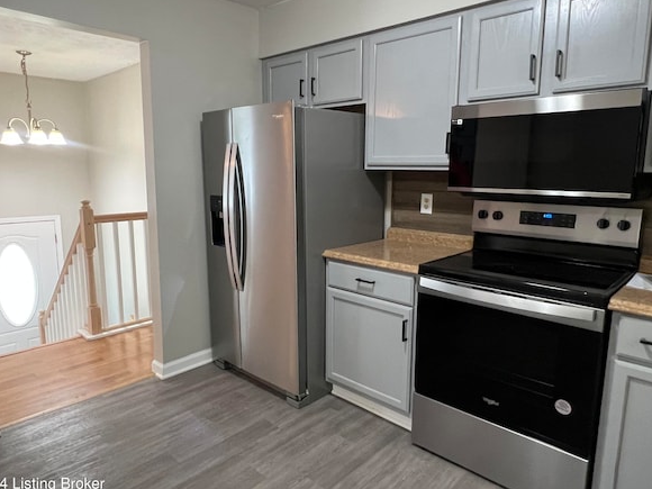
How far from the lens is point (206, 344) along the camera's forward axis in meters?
3.08

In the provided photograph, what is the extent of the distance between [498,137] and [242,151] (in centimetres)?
136

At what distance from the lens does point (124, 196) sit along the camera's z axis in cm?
496

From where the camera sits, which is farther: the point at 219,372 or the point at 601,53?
the point at 219,372

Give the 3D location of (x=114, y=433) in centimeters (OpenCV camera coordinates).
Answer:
(-108, 96, 227)

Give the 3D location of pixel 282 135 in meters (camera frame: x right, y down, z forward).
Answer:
(-0.22, -0.56, 2.29)

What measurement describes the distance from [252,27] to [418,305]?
7.36 ft

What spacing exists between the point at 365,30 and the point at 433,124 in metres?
0.69

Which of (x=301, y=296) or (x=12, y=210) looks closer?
(x=301, y=296)

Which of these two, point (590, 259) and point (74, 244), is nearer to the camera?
point (590, 259)

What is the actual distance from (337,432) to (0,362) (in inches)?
96.0

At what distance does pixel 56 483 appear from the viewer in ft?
6.27

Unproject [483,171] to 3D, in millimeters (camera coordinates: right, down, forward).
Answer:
(736, -341, 2073)

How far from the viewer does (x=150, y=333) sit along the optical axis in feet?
12.1

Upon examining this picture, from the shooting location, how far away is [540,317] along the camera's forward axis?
1.69 m

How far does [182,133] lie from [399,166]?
1376 millimetres

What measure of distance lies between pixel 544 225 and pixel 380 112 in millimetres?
1035

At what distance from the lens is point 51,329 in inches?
183

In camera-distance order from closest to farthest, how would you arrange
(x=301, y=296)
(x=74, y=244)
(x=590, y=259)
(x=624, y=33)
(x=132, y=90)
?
(x=624, y=33) → (x=590, y=259) → (x=301, y=296) → (x=74, y=244) → (x=132, y=90)

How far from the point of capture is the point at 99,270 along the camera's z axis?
12.9 feet

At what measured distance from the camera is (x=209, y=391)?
2703 millimetres

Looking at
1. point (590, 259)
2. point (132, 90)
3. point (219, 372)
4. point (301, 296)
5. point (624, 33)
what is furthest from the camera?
point (132, 90)

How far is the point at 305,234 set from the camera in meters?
2.39
